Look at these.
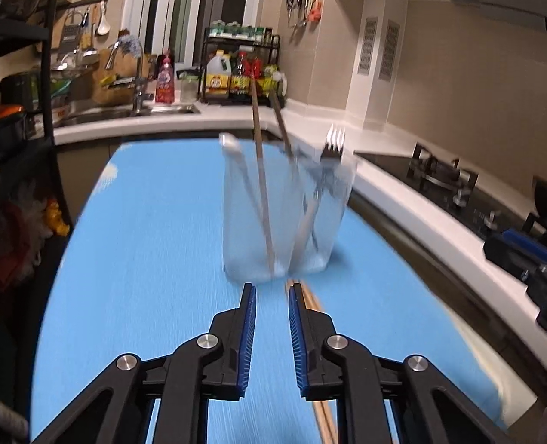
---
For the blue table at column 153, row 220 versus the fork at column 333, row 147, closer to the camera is the fork.
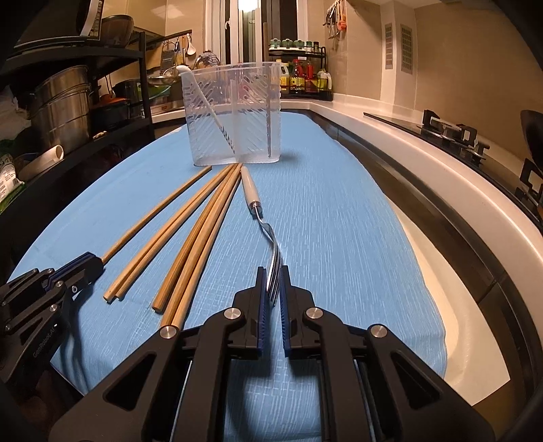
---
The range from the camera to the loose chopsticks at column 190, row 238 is 16 cm.
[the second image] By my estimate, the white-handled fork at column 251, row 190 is 21 cm from the camera.
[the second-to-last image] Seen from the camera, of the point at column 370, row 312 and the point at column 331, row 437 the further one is the point at column 370, row 312.
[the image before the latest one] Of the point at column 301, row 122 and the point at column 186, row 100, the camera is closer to the point at column 301, row 122.
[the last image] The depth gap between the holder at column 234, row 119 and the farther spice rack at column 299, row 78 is 83 cm.
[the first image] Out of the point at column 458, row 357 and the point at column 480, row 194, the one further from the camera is the point at column 480, row 194.
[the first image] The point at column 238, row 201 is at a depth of 26 cm.
